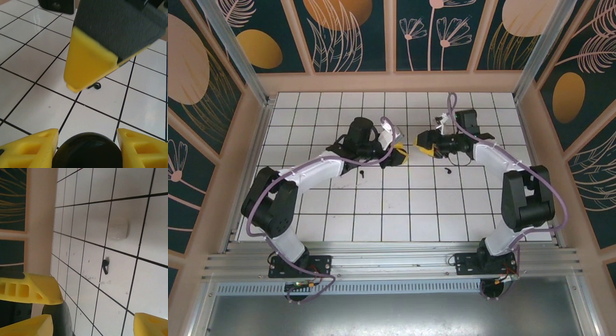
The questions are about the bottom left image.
The gap from the gripper tips to the earbud seen at column 105, row 264 is around 24.9 cm.
The lateral correction needed for the charging case seen at column 117, row 231 is to the right.
Along the tool axis, the charging case seen at column 117, row 231 sits beyond the tool tip by 23.8 cm.
